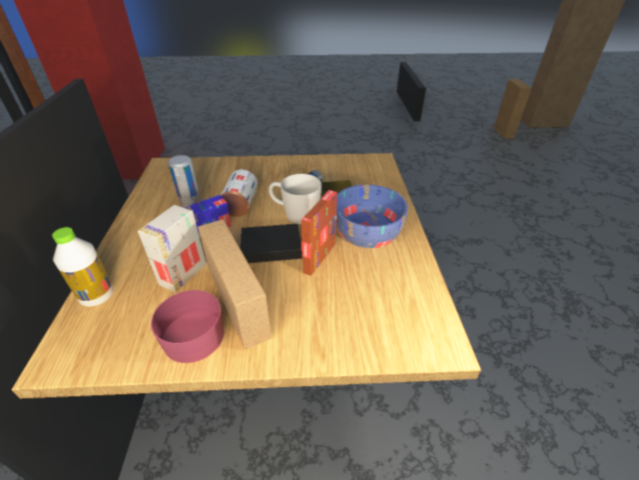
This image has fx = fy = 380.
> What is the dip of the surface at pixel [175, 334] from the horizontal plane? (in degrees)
0°
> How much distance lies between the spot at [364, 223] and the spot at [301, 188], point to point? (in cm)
18.2 cm
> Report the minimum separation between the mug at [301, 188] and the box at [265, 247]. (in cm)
2.7 cm
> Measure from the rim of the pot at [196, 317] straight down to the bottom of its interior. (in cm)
5.3 cm
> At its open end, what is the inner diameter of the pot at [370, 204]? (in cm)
16.0 cm
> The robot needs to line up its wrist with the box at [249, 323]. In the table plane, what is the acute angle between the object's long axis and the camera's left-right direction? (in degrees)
62°
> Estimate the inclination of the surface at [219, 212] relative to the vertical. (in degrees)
0°
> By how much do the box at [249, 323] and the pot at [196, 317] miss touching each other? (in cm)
1.4 cm
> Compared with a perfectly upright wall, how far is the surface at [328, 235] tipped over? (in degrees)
0°
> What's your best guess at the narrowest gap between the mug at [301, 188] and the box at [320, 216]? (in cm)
7.6 cm
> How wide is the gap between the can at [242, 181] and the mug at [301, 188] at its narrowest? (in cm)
4.2 cm
